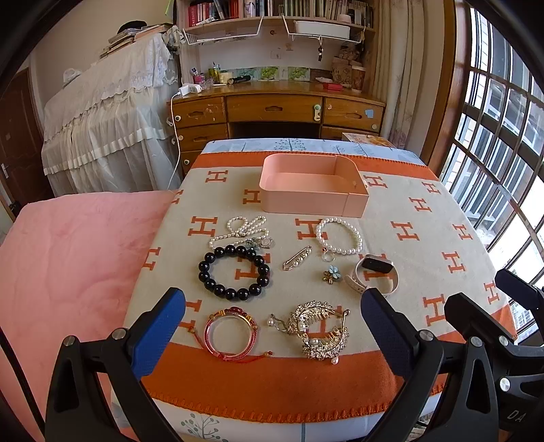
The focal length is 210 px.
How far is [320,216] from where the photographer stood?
0.342 meters

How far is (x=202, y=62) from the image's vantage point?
1092 mm

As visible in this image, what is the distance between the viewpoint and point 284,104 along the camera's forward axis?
911 mm

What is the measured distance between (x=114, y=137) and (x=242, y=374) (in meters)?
1.390

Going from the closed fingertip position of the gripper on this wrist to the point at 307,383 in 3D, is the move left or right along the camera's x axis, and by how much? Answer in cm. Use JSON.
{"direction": "right", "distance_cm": 3.9}

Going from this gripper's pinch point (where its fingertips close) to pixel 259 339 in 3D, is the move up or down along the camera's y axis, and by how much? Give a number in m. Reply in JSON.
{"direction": "down", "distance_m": 0.086}

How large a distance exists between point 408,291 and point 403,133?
3.391 feet

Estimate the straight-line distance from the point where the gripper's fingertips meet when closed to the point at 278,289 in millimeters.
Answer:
130

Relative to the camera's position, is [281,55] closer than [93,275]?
No

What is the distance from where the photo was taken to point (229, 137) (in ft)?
3.526

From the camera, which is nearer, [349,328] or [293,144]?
[349,328]

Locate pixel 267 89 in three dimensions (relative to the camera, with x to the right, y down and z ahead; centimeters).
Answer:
(-1.9, -72.1, 88.8)

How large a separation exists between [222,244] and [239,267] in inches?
1.95

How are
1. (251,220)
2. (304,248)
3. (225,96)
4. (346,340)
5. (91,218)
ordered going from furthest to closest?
(225,96), (91,218), (251,220), (304,248), (346,340)

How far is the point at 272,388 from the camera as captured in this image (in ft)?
0.566

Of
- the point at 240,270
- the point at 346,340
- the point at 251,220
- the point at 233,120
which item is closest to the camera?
the point at 346,340

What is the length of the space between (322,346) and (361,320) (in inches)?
2.30

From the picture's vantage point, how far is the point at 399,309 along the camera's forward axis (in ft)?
0.728

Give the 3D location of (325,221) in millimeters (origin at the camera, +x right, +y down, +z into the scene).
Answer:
(87, -15, 325)

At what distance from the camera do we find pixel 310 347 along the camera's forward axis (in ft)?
0.656

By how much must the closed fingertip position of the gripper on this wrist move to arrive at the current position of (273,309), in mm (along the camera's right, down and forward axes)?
(3, 59, 105)

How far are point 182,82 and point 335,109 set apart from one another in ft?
3.152

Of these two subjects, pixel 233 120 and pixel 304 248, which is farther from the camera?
pixel 233 120

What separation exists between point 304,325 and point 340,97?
1036 millimetres

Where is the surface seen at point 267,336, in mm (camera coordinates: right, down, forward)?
(-3, 118, 214)

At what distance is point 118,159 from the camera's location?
1.031 meters

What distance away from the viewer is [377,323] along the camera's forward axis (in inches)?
3.39
